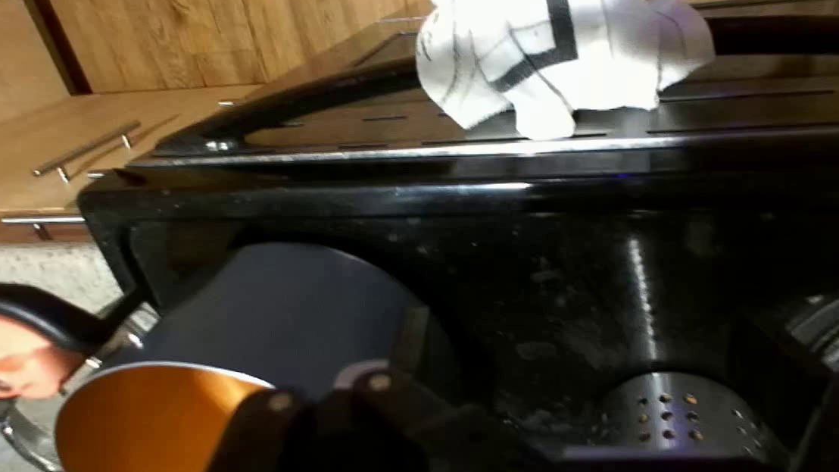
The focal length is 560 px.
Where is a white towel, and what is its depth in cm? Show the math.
Pixel: (545, 53)
Edge pixels: (417, 65), (701, 65)
Size in the image = 701 - 417 = 284 px
Actual size ~ 17.9 cm
Depth = focal length * actual size / size in the image = 560 * 17.9 / 284 = 35.3 cm
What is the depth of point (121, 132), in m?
0.851
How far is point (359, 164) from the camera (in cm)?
37.3
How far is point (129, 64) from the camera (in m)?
1.269
